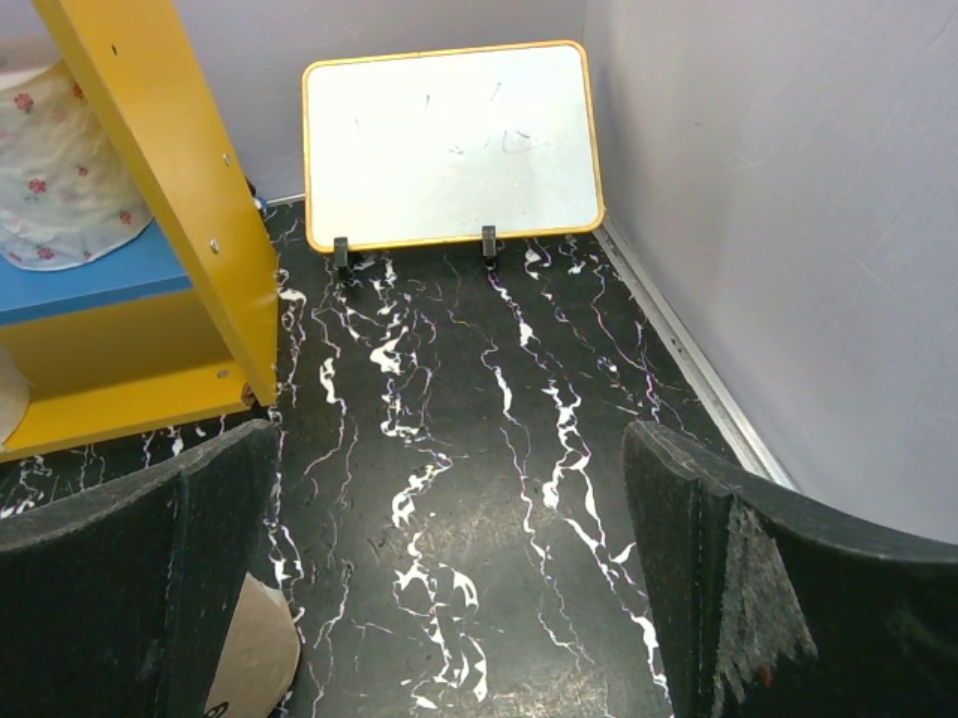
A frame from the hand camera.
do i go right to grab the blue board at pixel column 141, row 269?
No.
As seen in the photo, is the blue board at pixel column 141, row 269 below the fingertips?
No.
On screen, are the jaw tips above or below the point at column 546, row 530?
Above.
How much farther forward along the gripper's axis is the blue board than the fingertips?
About 22.1 centimetres.
